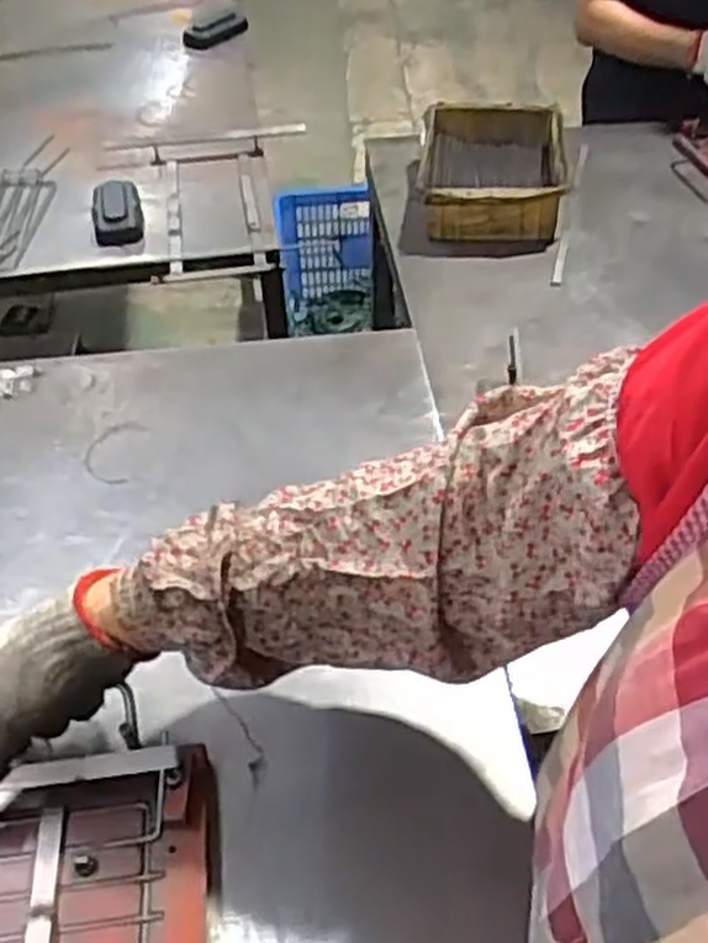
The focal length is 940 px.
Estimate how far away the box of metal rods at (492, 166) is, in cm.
121.7
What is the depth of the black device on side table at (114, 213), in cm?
102.9
